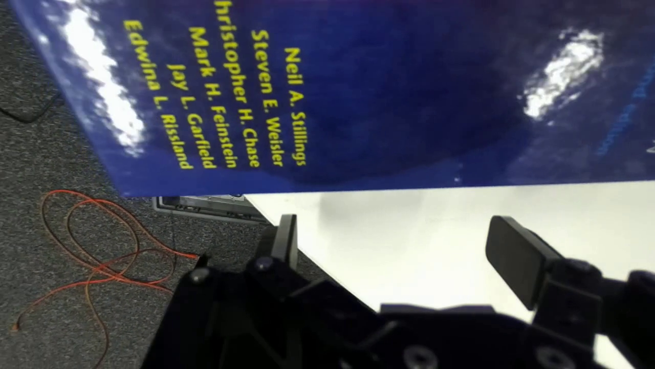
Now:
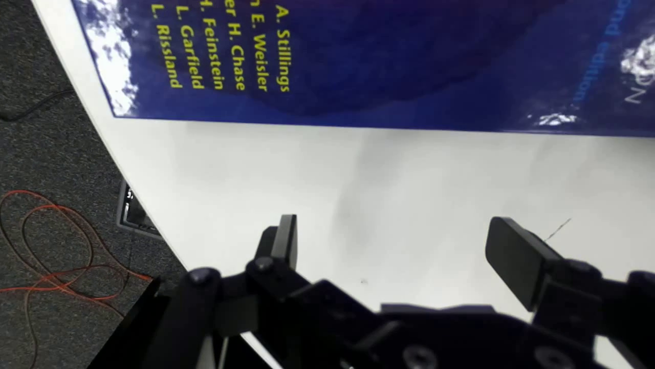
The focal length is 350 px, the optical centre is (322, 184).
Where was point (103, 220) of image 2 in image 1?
[140, 206]
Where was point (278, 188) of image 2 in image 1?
hidden
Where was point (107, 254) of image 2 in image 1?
[151, 239]
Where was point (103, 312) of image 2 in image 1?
[159, 294]
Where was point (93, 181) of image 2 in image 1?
hidden
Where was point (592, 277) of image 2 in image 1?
on the gripper
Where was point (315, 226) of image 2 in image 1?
hidden
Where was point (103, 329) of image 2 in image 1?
[163, 310]
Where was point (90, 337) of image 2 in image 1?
[153, 319]
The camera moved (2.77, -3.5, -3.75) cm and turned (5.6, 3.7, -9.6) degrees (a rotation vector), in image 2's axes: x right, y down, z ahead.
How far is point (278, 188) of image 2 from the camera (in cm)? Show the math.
Same point in image 1: hidden, so can't triangulate
Depth ~ 19.2 cm
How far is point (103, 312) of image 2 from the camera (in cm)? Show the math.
Same point in image 1: (159, 294)
Lens distortion: small
Without the rotation = (159, 294) rotated by (-5.6, -3.7, 9.6) degrees = (104, 304)
Parallax in y = 304 - 312 = -8 px, too small to triangulate
Depth ~ 111.2 cm
